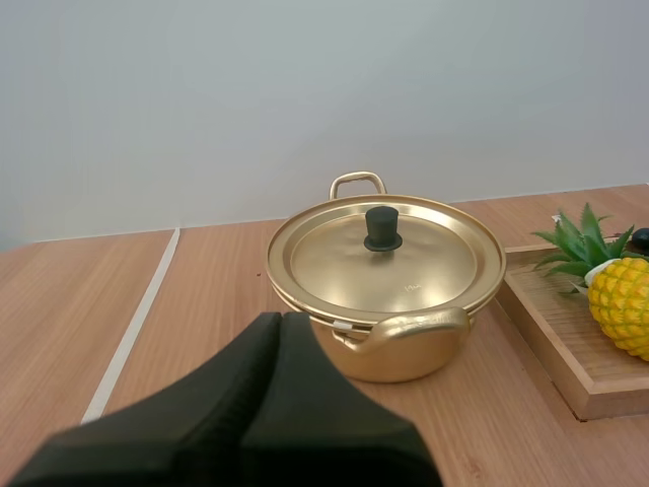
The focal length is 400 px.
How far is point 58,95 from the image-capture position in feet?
1.326

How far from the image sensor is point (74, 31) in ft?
1.237

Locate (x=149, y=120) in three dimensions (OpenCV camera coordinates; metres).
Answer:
(-0.198, -0.133, 0.426)

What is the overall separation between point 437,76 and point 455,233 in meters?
0.210

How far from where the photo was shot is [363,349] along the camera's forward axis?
0.226 m

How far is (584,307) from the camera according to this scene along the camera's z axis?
0.317m

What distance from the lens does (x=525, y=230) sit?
441 mm

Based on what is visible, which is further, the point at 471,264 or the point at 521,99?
the point at 521,99

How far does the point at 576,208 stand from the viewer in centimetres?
47.6

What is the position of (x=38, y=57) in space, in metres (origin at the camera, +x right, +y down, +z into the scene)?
(-0.289, -0.182, 0.385)

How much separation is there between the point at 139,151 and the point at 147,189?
0.046 metres

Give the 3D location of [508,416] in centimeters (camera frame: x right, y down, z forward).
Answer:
(11.3, 11.1, 24.9)

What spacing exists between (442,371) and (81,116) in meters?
0.436

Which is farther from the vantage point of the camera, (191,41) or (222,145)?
(222,145)

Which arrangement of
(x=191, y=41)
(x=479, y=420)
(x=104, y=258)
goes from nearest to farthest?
(x=479, y=420) → (x=191, y=41) → (x=104, y=258)

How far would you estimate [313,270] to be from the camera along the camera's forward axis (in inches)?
10.88

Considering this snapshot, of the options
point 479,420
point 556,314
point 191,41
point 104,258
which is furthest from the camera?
point 104,258

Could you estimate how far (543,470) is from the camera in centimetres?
21.9

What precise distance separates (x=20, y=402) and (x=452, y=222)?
1.145ft

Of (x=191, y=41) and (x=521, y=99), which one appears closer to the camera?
(x=191, y=41)

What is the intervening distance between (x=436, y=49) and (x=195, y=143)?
0.924 ft

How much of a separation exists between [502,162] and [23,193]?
0.573 meters

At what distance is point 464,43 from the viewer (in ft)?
1.349
